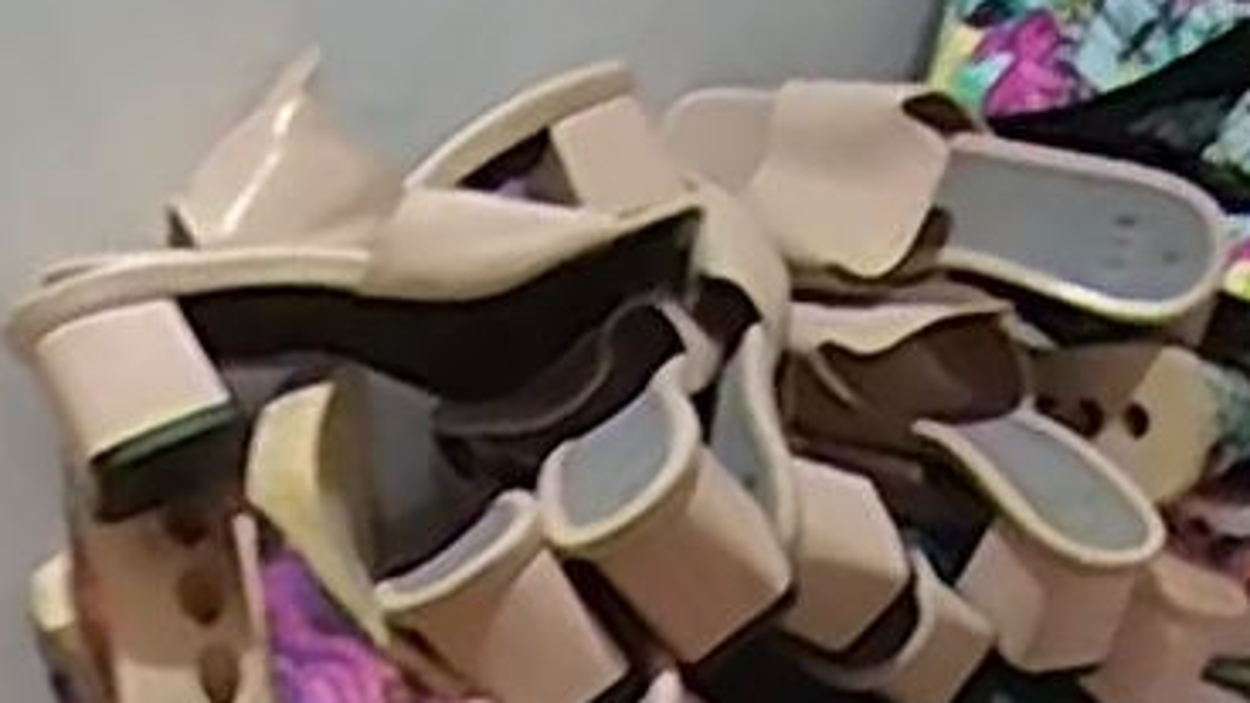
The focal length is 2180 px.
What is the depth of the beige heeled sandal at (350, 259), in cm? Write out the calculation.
Opposite edges: (90, 510), (697, 206)
True size ~ 22.7 cm
Apparent size = sqrt((697 - 90)**2 + (510 - 206)**2) = 679 px
Depth = focal length * true size / apparent size = 2180 * 22.7 / 679 = 72.9 cm
